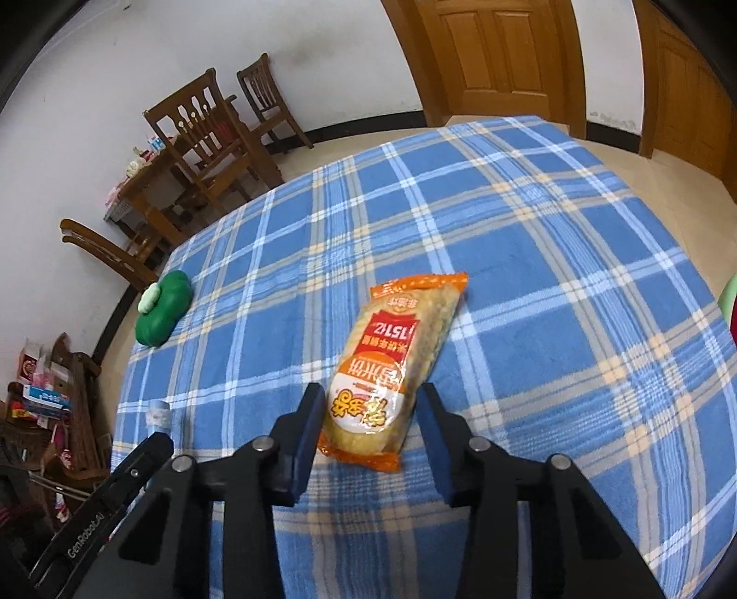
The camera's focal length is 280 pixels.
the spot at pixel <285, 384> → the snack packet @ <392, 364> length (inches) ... 2.9
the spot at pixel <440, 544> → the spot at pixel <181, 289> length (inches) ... 12.0
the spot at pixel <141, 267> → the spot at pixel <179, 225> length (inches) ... 13.1
